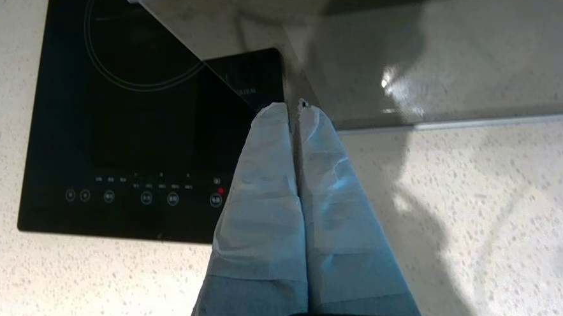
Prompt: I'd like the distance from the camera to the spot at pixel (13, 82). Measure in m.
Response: 0.497 metres

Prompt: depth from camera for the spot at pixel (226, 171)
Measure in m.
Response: 0.401 metres

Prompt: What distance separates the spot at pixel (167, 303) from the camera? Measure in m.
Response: 0.401 metres

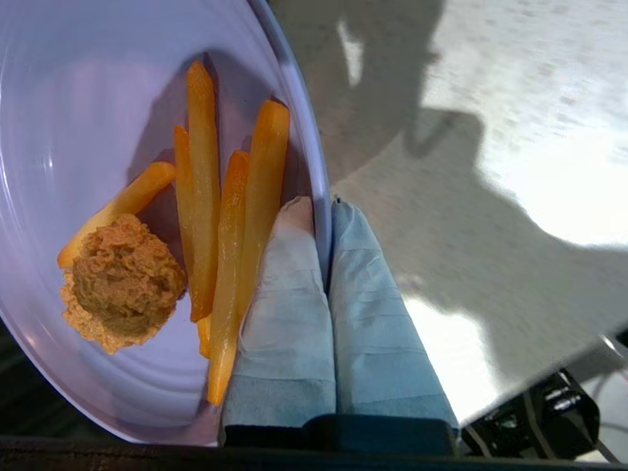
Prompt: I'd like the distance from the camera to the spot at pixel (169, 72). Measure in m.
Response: 0.155 metres

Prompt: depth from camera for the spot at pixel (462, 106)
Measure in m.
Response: 0.223 metres

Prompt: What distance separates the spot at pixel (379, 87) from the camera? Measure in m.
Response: 0.233 metres

